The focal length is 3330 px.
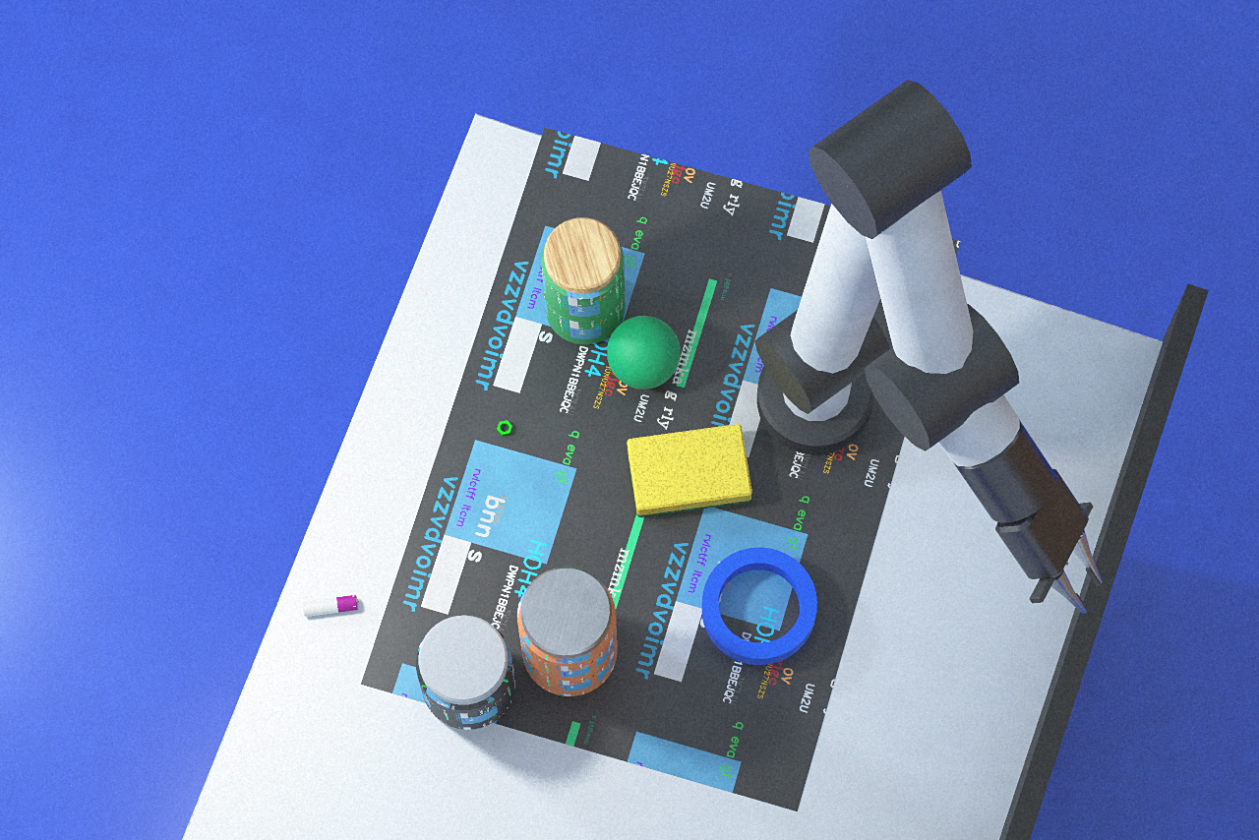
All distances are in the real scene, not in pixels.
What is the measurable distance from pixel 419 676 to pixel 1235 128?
152.5cm

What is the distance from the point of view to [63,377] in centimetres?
394.6

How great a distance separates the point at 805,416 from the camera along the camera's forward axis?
3.091 m

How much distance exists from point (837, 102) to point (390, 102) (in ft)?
1.784

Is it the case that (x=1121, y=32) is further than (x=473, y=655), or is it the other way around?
(x=1121, y=32)

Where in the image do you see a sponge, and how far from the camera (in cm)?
(689, 470), 309.2 cm

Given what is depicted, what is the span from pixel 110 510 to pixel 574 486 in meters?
0.959

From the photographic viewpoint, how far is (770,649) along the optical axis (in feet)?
9.980

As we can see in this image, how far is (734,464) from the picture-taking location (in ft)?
10.150

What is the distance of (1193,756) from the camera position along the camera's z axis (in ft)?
12.464

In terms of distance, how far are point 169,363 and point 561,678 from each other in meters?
1.124

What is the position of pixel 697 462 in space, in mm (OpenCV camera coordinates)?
(64, 40, 3094)

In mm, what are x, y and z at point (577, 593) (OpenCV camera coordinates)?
(-45, 153, 2929)

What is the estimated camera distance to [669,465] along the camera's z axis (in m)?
3.094

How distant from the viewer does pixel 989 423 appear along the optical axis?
8.594ft

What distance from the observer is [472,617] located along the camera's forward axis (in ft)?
9.746

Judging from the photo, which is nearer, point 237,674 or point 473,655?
point 473,655
